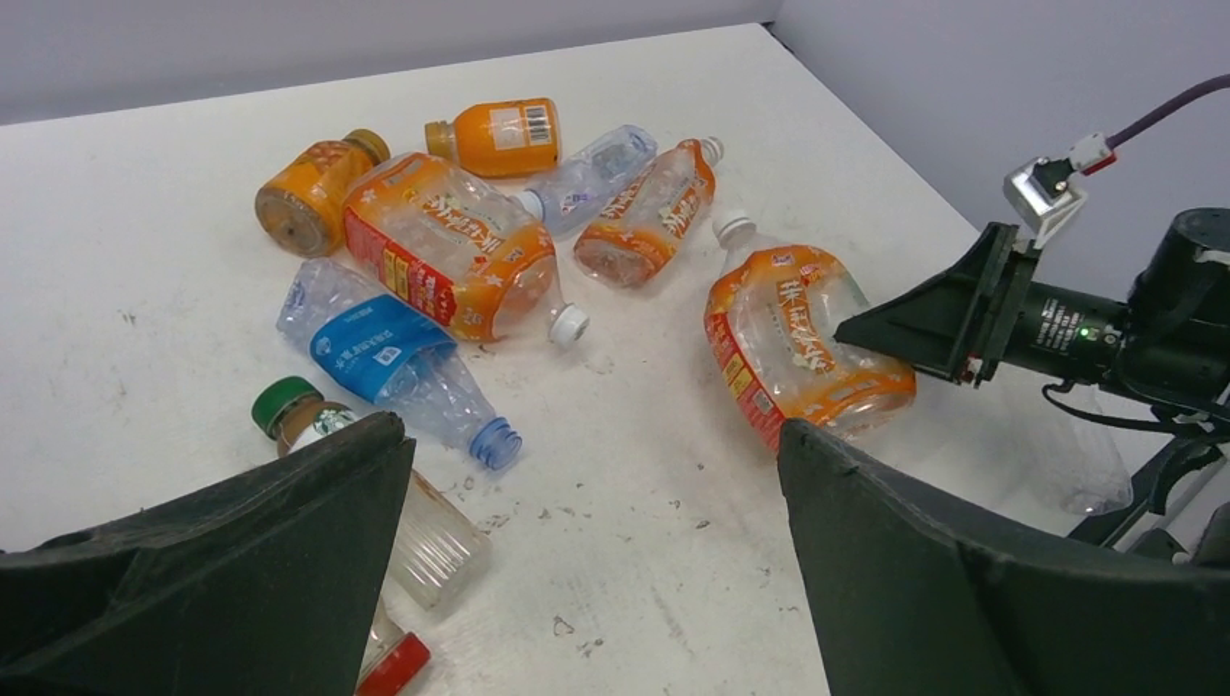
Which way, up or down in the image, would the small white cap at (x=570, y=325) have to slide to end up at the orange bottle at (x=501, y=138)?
up

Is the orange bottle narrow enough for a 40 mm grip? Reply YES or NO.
NO

